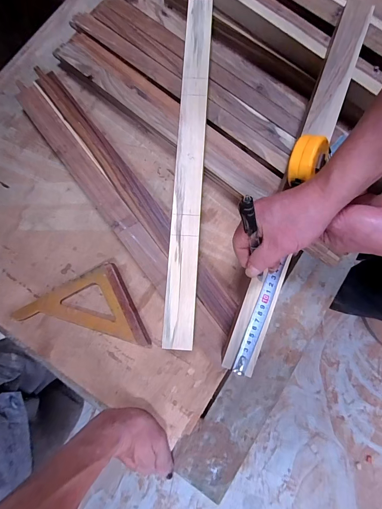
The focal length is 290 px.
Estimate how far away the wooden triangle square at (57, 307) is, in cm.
44.9
